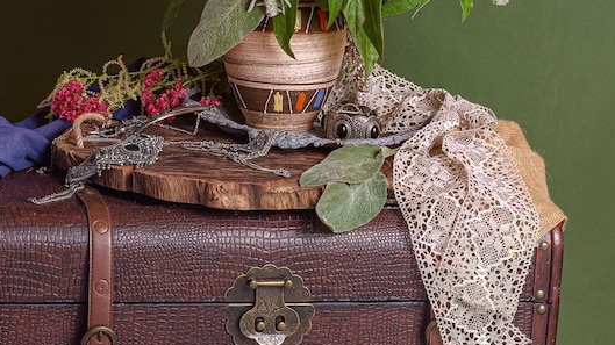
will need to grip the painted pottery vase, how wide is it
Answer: 0.1 meters
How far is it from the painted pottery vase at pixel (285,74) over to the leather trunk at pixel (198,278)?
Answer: 0.2 meters
